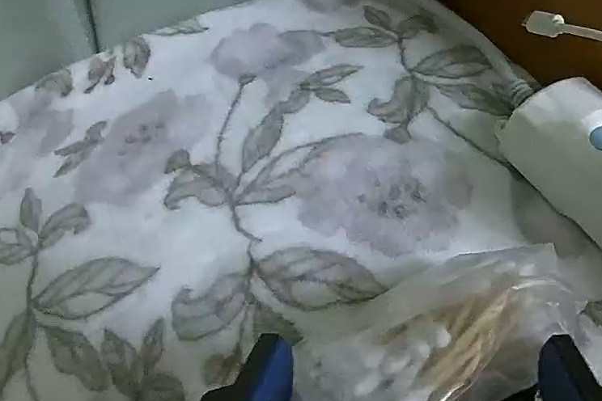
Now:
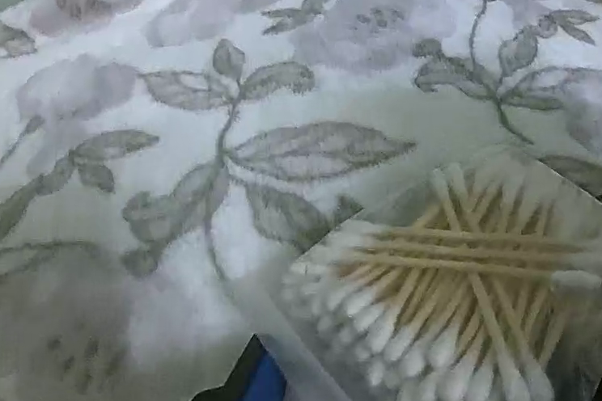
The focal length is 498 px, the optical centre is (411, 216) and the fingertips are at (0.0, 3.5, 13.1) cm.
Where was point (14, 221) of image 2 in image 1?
out of view
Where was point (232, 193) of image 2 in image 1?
[38, 336]
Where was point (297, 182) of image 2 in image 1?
[77, 320]
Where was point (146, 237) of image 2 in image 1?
out of view
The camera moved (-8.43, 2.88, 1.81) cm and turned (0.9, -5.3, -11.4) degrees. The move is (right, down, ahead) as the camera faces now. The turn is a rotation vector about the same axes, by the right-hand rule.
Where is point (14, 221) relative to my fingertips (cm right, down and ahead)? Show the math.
In image 1: out of view, so can't triangulate
Depth ≈ 13.0 cm
Right of the camera ≈ -13.6 cm
Down from the camera ≈ 0.2 cm
From the fingertips = (right, down, depth) − fingertips = (-13.6, 0.2, 13.0) − (0.0, 3.5, 13.1) = (-13.6, -3.3, -0.1) cm
Between the fingers? no
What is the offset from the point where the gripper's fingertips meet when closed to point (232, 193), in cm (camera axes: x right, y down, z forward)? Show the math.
In image 1: (38, 336)
Lens distortion: too large to triangulate
Depth ≈ 14.6 cm
Right of the camera ≈ -5.5 cm
Down from the camera ≈ -0.7 cm
From the fingertips = (right, down, depth) − fingertips = (-5.5, -0.7, 14.6) − (0.0, 3.5, 13.1) = (-5.5, -4.2, 1.5) cm
Between the fingers? no
